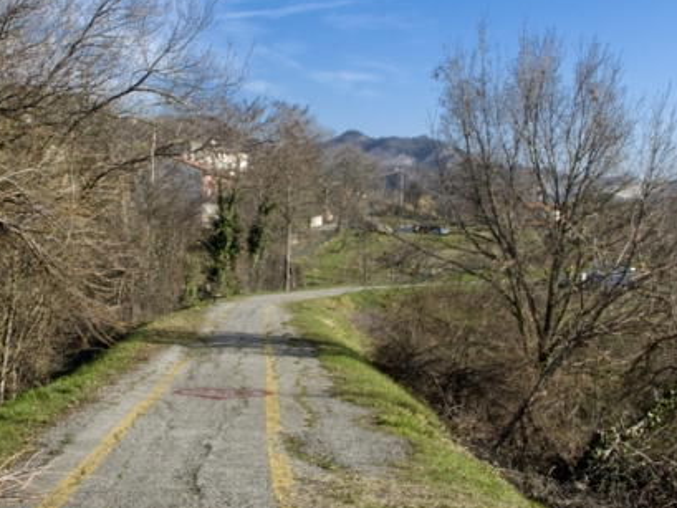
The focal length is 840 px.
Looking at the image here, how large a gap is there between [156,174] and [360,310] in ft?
41.6

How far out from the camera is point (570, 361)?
55.1 feet

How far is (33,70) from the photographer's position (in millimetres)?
16153

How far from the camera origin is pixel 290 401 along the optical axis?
38.6 feet

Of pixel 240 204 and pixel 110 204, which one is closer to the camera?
pixel 110 204

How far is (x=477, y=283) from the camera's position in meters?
22.1

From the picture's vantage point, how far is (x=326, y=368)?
15631 mm

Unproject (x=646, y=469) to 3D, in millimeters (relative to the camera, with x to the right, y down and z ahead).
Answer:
(4413, 3087, 12546)

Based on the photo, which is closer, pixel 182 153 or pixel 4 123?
pixel 4 123

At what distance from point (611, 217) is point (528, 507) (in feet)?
41.3

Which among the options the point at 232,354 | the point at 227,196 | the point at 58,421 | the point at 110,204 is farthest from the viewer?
the point at 227,196

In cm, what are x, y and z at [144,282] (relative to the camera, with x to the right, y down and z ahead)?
(-689, 100, 2938)

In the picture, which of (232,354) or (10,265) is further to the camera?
(232,354)

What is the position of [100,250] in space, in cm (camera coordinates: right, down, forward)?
(-314, -4, 1082)

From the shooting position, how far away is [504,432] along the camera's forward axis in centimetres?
1476

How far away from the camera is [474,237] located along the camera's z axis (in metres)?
20.5

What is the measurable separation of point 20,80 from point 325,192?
42.7m

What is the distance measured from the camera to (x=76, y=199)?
11.1 meters

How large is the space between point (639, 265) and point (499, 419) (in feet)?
14.8

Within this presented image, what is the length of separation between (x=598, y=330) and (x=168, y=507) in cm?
1172

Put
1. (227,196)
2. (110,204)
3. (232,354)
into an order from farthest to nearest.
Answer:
1. (227,196)
2. (232,354)
3. (110,204)

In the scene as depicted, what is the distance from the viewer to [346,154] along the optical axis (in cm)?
7136

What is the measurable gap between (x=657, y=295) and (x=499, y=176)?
5522mm
